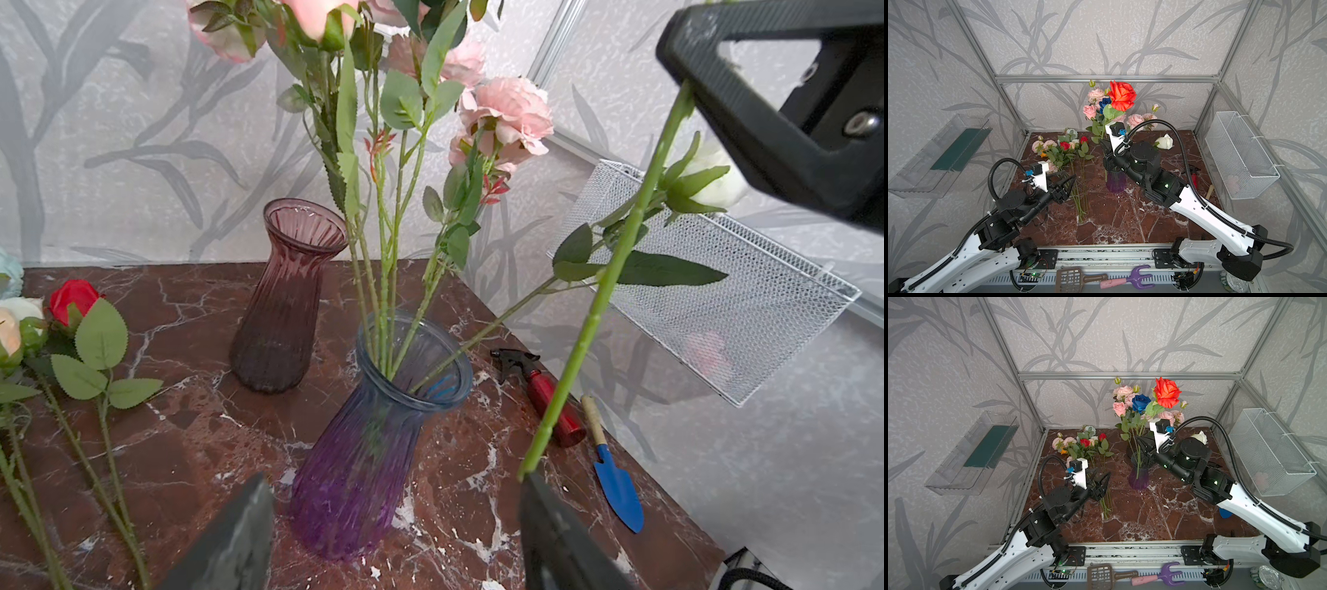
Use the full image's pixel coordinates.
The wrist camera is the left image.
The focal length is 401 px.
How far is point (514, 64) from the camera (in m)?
0.82
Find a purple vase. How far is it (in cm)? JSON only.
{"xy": [375, 438], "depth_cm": 32.6}
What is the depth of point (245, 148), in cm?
63.1
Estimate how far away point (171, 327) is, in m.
0.53
